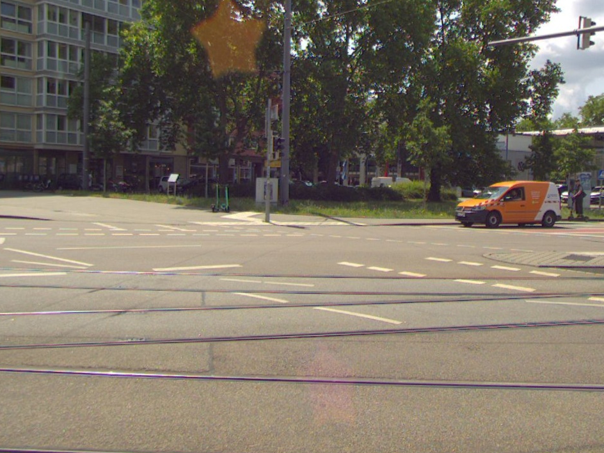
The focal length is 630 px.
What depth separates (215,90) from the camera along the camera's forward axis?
45.5 meters

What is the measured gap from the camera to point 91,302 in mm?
7515

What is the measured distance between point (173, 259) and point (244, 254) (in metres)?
1.36

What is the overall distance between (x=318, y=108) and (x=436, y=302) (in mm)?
40135

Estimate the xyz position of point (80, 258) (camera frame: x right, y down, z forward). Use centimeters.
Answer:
(-395, 54, 1128)

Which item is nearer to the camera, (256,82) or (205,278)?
(205,278)

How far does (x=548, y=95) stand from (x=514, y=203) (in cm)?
2280

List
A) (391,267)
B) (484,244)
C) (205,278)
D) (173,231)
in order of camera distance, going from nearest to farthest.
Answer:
(205,278)
(391,267)
(484,244)
(173,231)

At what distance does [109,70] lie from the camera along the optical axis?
153ft

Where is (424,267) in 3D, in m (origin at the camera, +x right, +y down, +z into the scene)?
(2.12, 0.67, 10.93)

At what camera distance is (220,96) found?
45806 mm

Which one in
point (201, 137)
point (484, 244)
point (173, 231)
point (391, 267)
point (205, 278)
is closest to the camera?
point (205, 278)

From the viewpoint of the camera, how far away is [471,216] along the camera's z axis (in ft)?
78.6

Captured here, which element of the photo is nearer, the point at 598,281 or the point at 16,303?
the point at 16,303

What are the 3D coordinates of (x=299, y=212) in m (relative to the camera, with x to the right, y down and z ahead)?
(-0.12, -0.61, 27.29)

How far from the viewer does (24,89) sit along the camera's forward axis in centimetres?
4889

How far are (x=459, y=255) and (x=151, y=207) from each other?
1920 cm

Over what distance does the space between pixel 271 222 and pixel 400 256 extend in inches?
468

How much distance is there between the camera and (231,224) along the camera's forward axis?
2162 cm

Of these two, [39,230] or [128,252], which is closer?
[128,252]

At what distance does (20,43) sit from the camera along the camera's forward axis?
158 ft

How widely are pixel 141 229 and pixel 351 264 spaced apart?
364 inches

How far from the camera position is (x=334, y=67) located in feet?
123
